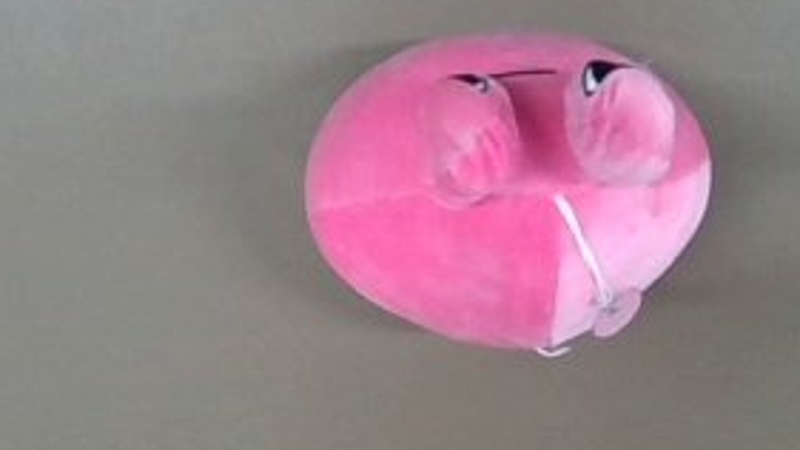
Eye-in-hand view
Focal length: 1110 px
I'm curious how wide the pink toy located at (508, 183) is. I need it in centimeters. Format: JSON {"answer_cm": 17.4}
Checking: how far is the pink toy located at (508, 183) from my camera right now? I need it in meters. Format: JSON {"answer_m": 0.433}
